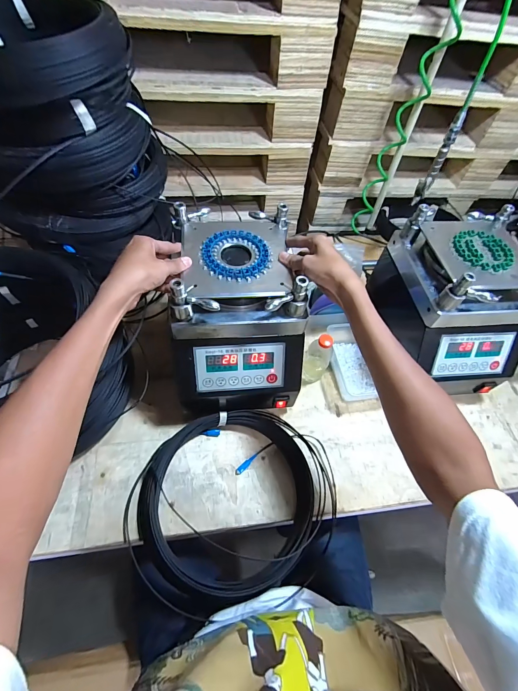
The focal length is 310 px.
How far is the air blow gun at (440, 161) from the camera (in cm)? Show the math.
Endpoints: (466, 109), (414, 204)
Real span ≈ 23.7 cm
Span in pixels = √((466 − 414)² + (204 − 109)²) = 108 px
Distance = focal length × real span ÷ span in pixels = 310 × 23.7 ÷ 108 = 68.0 cm
